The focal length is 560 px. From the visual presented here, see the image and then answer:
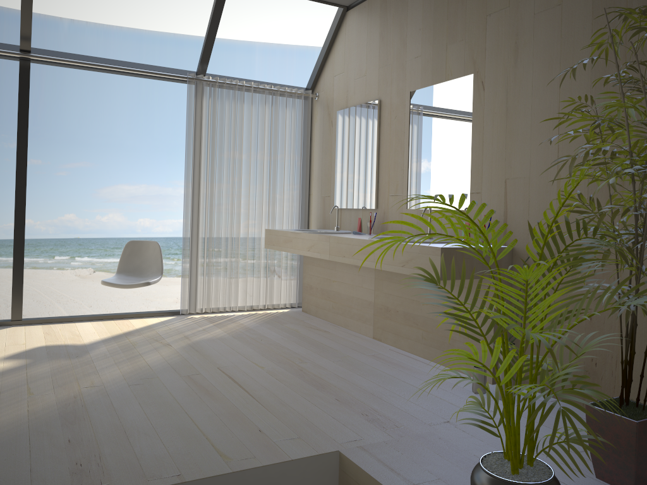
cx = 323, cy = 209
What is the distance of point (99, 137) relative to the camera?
14.1 m

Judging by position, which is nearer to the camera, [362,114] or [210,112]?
[362,114]

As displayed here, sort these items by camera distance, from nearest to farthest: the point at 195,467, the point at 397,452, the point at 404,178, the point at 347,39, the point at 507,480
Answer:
the point at 507,480, the point at 195,467, the point at 397,452, the point at 404,178, the point at 347,39

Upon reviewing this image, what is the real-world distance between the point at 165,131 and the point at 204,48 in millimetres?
10390

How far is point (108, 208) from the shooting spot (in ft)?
46.6

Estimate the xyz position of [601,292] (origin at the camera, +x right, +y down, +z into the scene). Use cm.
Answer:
(135, 41, 272)

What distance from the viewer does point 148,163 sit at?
47.7 feet

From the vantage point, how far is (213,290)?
195 inches

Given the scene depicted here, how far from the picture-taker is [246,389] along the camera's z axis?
9.63ft

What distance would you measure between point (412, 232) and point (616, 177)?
215 cm

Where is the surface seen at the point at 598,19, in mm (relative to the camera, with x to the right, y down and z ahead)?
(1363, -940, 2770)

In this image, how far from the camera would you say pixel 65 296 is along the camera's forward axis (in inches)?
544

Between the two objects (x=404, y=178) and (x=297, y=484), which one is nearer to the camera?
(x=297, y=484)

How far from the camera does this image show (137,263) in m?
4.44

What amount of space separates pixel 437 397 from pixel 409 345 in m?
0.91

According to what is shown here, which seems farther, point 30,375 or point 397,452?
point 30,375

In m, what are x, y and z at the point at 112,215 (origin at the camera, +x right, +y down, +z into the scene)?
(-5.37, 0.15, 14.24)

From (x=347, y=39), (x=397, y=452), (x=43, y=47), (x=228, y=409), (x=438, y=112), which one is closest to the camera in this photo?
(x=397, y=452)

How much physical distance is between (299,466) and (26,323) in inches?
123

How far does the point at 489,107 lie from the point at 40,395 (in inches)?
115

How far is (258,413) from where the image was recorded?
2595 millimetres

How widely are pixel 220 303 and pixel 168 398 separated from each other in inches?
88.0

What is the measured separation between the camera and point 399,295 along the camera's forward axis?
3.93 metres
